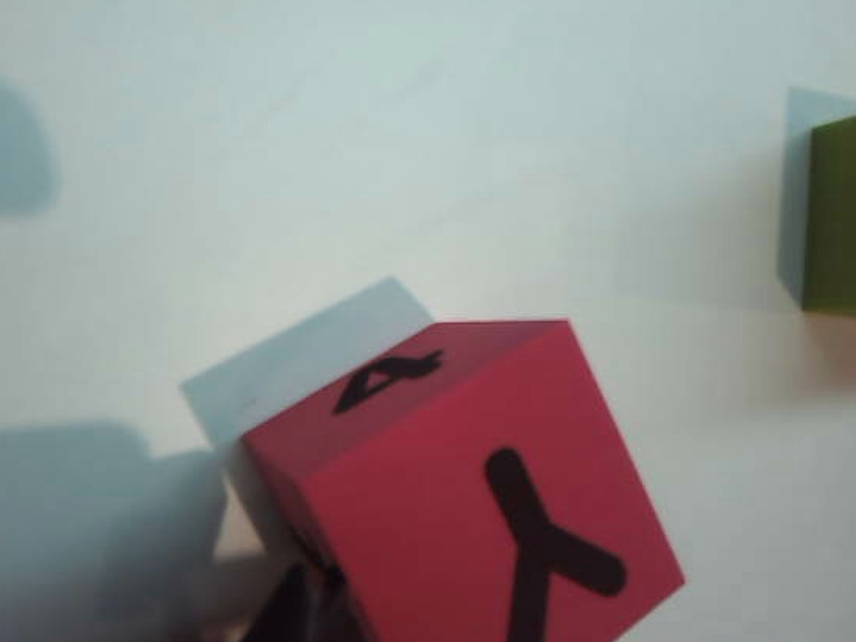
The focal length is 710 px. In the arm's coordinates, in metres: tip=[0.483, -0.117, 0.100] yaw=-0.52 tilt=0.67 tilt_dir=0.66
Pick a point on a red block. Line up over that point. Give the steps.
Red block: at (459, 472)
Spot straight below the gripper: (258, 521)
Error right in the picture ≈ 0.021 m
Error up in the picture ≈ 0.016 m
Picture right, in the arm's axes = (cos(yaw), sin(yaw)) = (cos(-0.52), sin(-0.52)) = (0.868, -0.497)
Picture up, in the arm's axes = (-sin(yaw), cos(yaw)) = (0.497, 0.868)
Move = error right × picture right + error up × picture up = 0.021 × (0.868, -0.497) + 0.016 × (0.497, 0.868) = (0.026, 0.003) m
New position = tip + move = (0.483, -0.117) + (0.026, 0.003) = (0.509, -0.114) m
Distance to move = √(0.026² + 0.003²) = 0.026 m
Lined up before the move (within 0.02 m)? 0.026 ≥ 0.02, so no
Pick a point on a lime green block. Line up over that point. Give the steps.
Lime green block: at (838, 197)
Spot straight below the gripper: (258, 521)
Error right in the picture ≈ 0.146 m
Error up in the picture ≈ 0.080 m
Picture right, in the arm's axes = (cos(yaw), sin(yaw)) = (cos(-0.52), sin(-0.52)) = (0.868, -0.497)
Picture up, in the arm's axes = (-sin(yaw), cos(yaw)) = (0.497, 0.868)
Move = error right × picture right + error up × picture up = 0.146 × (0.868, -0.497) + 0.080 × (0.497, 0.868) = (0.166, -0.003) m
New position = tip + move = (0.483, -0.117) + (0.166, -0.003) = (0.649, -0.120) m
Distance to move = √(0.166² + (-0.003)²) = 0.166 m
Lined up before the move (within 0.02 m)? 0.166 ≥ 0.02, so no
